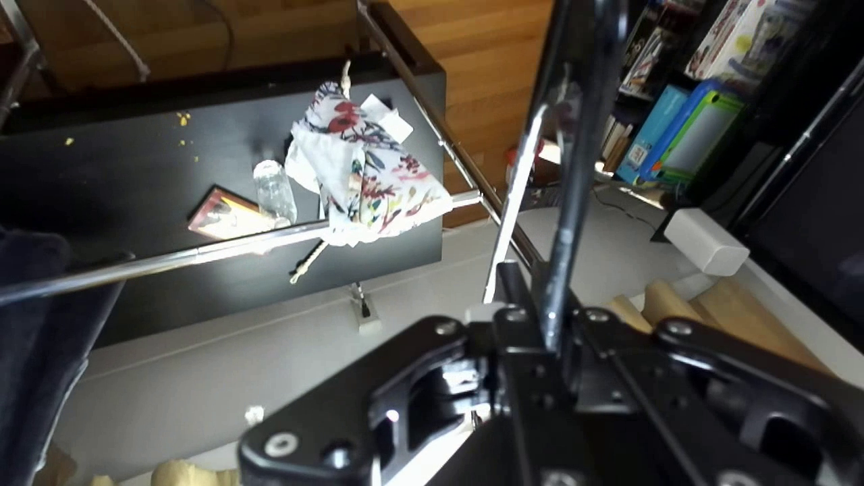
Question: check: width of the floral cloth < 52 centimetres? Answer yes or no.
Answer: yes

